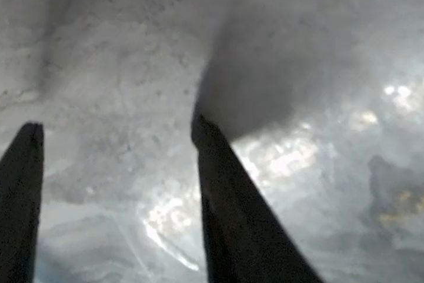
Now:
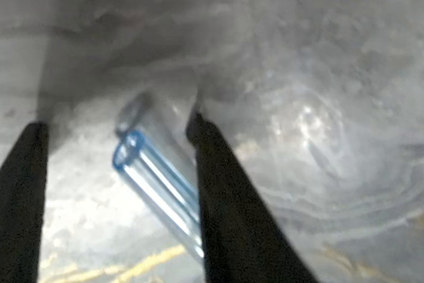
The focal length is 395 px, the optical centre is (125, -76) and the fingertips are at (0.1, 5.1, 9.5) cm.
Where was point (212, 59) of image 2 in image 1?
[54, 172]
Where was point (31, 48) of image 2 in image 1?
out of view
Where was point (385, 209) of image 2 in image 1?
out of view
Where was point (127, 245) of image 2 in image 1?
out of view
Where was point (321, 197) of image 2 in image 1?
[179, 275]
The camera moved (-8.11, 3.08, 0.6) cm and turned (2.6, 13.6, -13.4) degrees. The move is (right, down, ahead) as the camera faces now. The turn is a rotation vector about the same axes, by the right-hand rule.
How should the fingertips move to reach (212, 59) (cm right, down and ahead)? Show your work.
In image 1: (54, 172)
Lens distortion: small
Corrected for the turn = (54, 172) rotated by (-2.6, -13.6, 13.4) degrees = (-120, 185)
Disparity in x = -120 - 212 = -332 px
Pixels from centre = -120 - 125 = -245 px
Depth = (focal length · move right - pixels from centre · move ahead) / disparity = (395 · (-8.11) - (-245) · 0.6) / (-332) = (-3203.45 - (-147)) / (-332) = -3056.45 / (-332) = 9.2 cm
Right of the camera ≈ 2.0 cm
Down from the camera ≈ 2.9 cm
From the fingertips = (right, down, depth) - fingertips = (2.0, 2.9, 9.2) - (0.1, 5.1, 9.5) = (1.9, -2.2, -0.3) cm
Would the fingertips close on that exact spot? no
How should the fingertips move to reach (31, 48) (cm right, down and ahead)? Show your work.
In image 1: out of view, so can't triangulate
Depth by eye ≈ 9.5 cm
Right of the camera ≈ -2.3 cm
Down from the camera ≈ 2.8 cm
From the fingertips = (right, down, depth) - fingertips = (-2.3, 2.8, 9.5) - (0.1, 5.1, 9.5) = (-2.4, -2.3, 0.0) cm
Would the fingertips close on that exact spot? no
